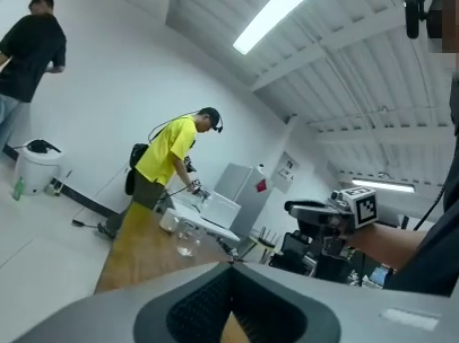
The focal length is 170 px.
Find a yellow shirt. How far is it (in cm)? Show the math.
Location: (175, 139)
Endpoints: (148, 178), (189, 116)
Apparent span = sqrt((189 - 148)^2 + (178 - 116)^2) = 74 px
Real span: about 65.5 cm
Depth = focal length * real span / apparent span = 170 * 65.5 / 74 = 150.5 cm
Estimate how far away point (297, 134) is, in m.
2.926
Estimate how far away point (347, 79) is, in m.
1.670
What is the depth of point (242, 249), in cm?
239.1
